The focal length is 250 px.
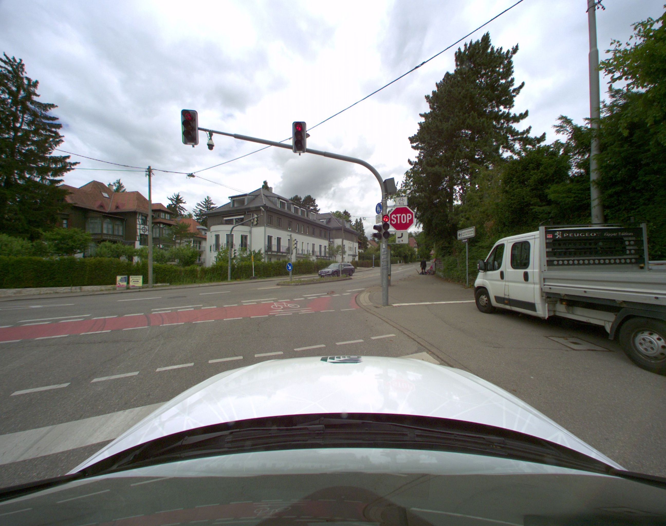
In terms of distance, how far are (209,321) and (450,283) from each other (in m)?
13.4

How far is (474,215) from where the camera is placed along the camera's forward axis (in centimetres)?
1287

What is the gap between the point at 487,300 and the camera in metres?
7.24

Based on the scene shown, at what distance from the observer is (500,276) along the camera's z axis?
6.44 m

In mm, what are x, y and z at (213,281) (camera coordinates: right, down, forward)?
(-12384, 1933, 24849)

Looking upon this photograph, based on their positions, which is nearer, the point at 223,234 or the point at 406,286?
the point at 406,286

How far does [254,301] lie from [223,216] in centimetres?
3322

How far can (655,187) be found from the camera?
5.85 metres

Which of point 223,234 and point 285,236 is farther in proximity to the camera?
point 285,236

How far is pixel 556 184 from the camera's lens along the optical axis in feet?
26.3

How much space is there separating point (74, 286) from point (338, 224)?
47.4m

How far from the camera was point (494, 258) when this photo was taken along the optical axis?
6864mm

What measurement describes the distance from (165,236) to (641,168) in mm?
55741

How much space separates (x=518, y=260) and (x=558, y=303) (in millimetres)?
1174

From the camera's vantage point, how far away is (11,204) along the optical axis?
2616 cm

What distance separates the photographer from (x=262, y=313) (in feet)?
25.3

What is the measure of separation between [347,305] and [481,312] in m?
4.24

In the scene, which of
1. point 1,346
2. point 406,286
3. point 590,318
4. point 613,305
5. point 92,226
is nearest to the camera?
point 613,305

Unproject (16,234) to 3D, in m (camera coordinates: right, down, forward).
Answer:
(-33.38, -2.79, 25.88)

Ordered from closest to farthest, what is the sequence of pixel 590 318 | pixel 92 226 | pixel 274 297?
pixel 590 318, pixel 274 297, pixel 92 226

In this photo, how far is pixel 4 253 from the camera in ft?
70.0

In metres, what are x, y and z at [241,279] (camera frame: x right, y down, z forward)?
(-10.15, 1.87, 26.35)

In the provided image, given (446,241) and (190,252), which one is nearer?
(446,241)
